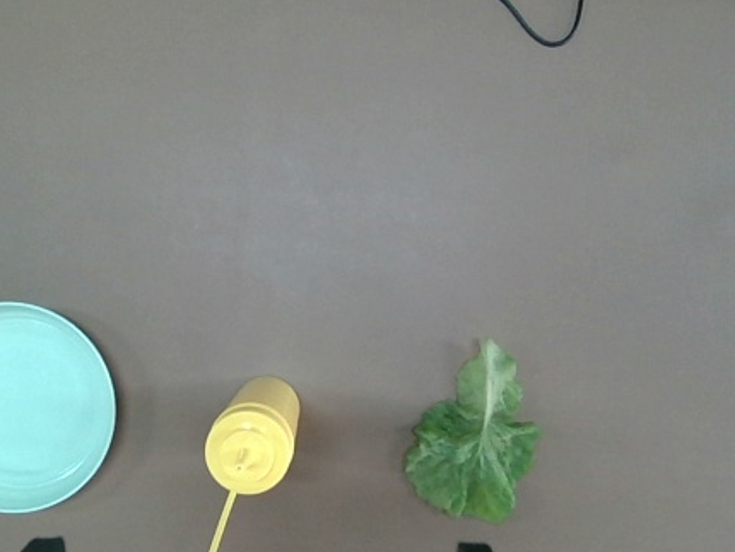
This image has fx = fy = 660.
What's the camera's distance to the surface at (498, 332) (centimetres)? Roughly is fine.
63cm
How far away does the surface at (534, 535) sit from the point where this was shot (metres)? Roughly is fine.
0.63m
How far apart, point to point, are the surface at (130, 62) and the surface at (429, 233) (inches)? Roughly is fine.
13in
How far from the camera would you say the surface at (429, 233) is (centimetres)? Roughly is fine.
63cm
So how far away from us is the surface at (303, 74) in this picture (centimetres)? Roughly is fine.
63cm
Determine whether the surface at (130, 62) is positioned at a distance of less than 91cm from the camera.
yes
